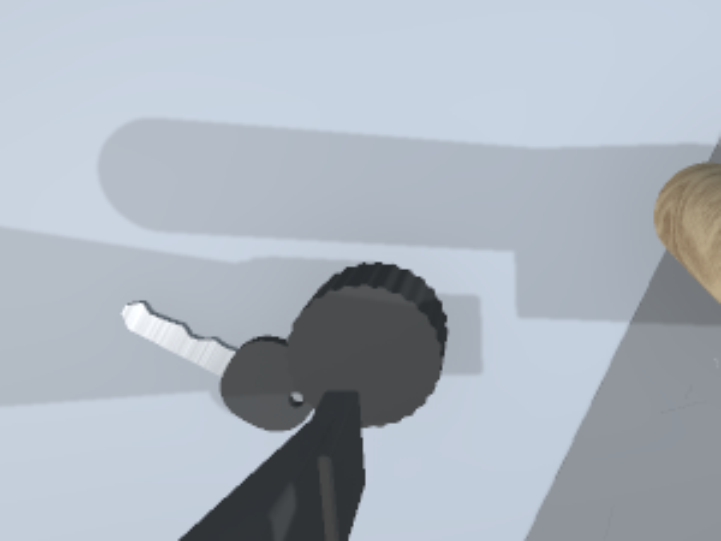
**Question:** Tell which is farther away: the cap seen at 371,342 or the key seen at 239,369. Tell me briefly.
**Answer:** Probably the key.

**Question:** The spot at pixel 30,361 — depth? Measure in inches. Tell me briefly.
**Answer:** It's roughly 7.1 inches from the lens.

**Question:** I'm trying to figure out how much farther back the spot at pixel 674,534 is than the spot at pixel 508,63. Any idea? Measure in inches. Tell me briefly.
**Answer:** Depth difference is 1.1 inches.

